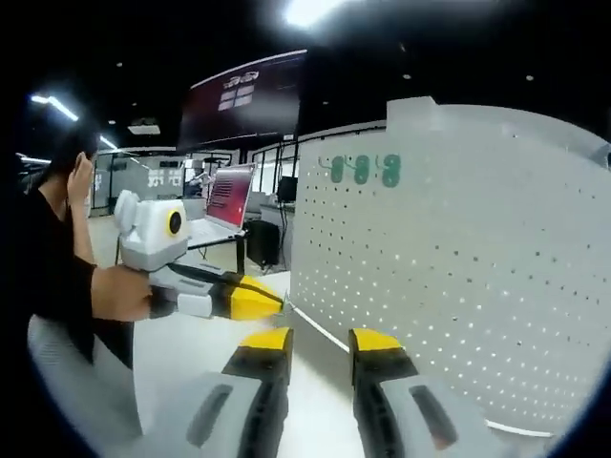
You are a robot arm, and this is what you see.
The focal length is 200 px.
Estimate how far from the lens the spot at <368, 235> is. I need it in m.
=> 0.289 m
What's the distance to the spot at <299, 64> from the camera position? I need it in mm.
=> 476 mm
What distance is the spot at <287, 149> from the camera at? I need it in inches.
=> 202.0 in
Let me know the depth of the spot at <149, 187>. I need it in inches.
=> 158.8 in
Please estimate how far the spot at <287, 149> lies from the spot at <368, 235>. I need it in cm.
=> 543.9 cm
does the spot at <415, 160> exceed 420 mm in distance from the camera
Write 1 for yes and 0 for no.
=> 0
